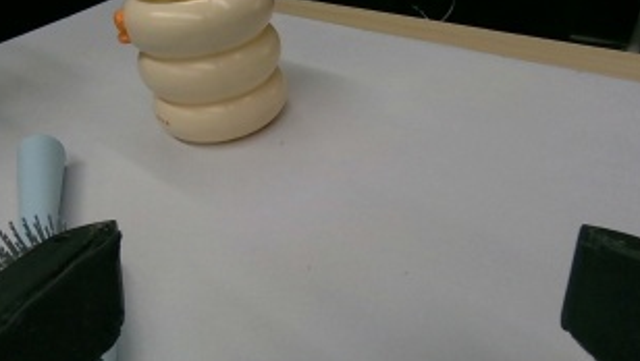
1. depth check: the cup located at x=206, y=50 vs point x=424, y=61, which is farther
Point x=424, y=61.
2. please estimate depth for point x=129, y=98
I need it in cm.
About 40.0 cm.
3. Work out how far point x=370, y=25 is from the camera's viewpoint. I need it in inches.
About 20.7 in.
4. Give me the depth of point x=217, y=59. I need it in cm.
About 28.7 cm.
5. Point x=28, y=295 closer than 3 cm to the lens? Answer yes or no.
No.
